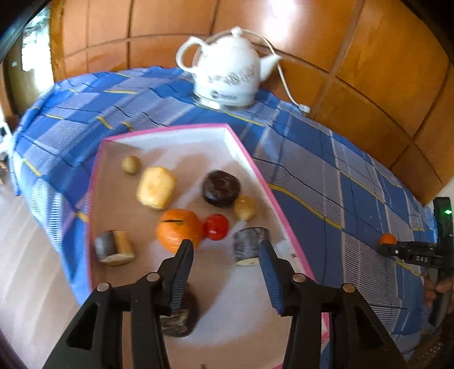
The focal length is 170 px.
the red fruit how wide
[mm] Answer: 24
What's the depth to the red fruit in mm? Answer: 156
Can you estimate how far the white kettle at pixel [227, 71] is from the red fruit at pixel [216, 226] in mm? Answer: 304
